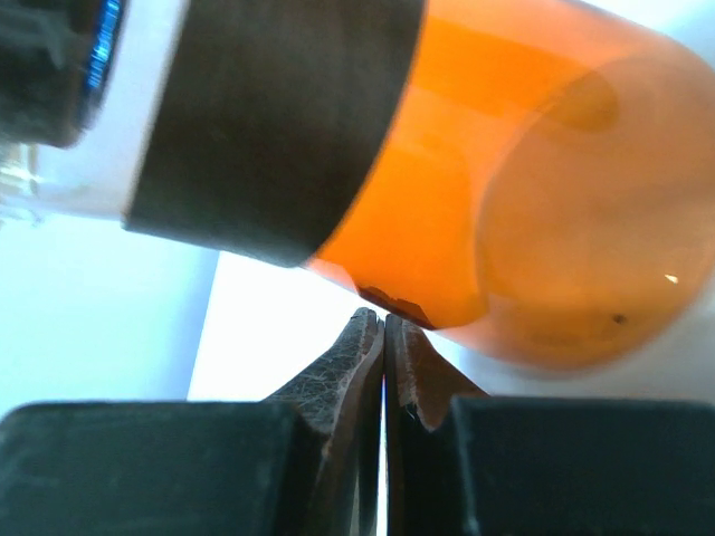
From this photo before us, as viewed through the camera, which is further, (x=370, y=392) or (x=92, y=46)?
(x=370, y=392)

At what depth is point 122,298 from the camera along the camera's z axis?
2.051 ft

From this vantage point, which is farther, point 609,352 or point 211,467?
point 609,352

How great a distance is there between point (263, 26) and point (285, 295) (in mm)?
295

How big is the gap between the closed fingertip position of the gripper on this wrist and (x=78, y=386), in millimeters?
570

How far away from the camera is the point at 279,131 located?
6.8cm

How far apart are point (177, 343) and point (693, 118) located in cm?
64.4

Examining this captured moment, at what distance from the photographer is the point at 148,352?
2.065 feet

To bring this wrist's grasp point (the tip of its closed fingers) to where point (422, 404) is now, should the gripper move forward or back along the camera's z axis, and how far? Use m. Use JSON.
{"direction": "back", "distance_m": 0.070}

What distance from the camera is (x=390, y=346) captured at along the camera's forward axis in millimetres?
118

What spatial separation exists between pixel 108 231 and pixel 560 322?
0.639 meters

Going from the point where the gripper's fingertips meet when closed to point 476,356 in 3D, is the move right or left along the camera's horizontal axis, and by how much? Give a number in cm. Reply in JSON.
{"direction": "right", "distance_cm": 2.9}

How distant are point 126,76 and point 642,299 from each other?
10.3cm

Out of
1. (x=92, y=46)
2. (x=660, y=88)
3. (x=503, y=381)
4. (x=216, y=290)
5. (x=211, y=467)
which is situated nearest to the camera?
(x=211, y=467)

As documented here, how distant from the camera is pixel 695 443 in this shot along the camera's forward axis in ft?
0.100

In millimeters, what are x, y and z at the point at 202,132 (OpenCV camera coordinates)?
(-21, -19, 67)

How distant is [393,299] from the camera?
9.9 centimetres

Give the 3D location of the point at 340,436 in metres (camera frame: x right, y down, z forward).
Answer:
(-0.002, 0.023, 0.066)

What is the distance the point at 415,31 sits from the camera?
68mm

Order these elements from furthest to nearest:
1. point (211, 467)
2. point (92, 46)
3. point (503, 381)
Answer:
point (503, 381) → point (92, 46) → point (211, 467)

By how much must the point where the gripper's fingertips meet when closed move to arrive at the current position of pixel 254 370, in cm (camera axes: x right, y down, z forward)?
(-8.6, 6.0, 22.4)

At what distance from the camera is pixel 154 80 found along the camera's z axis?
0.065 m

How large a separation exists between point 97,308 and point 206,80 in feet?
2.059

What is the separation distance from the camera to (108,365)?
1.997 feet

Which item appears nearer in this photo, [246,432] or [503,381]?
[246,432]

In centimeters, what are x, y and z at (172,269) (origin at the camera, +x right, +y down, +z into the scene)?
(-24.3, 0.2, 65.6)

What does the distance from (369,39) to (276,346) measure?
291mm
